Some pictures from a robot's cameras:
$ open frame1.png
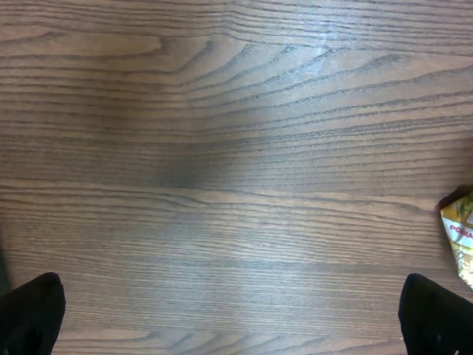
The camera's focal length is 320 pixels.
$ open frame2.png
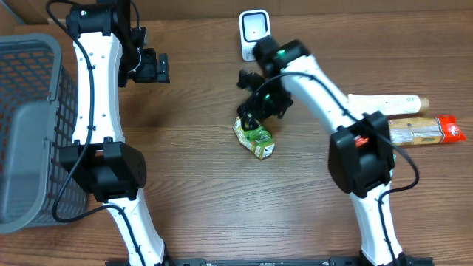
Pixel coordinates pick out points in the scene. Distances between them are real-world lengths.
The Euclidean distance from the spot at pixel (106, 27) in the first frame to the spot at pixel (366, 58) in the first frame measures 20 centimeters.
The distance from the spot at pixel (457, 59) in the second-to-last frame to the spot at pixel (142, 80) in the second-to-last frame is 25 centimeters.
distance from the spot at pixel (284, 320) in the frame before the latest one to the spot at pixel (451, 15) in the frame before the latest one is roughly 31 centimeters
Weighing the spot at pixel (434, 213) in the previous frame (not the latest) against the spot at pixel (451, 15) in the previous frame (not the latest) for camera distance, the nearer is the spot at pixel (451, 15) in the previous frame (not the latest).
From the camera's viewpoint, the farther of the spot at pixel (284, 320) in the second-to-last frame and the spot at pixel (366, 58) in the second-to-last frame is the spot at pixel (284, 320) in the second-to-last frame.
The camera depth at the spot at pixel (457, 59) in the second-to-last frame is 26 centimeters.
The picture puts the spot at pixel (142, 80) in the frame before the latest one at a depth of 25 centimeters.
